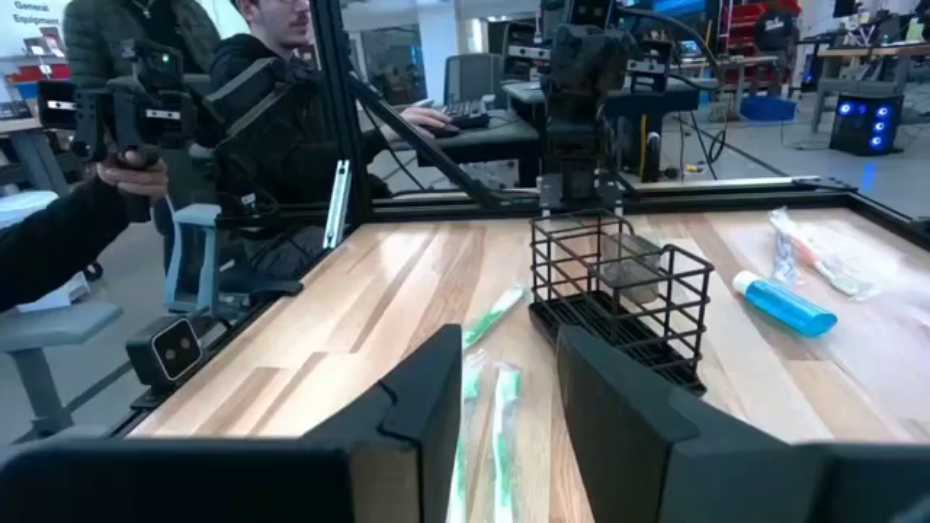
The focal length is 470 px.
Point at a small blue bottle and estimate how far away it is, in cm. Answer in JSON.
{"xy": [805, 317], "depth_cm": 39.0}
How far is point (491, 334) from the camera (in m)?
0.444
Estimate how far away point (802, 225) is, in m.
0.613
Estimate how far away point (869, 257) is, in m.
0.515
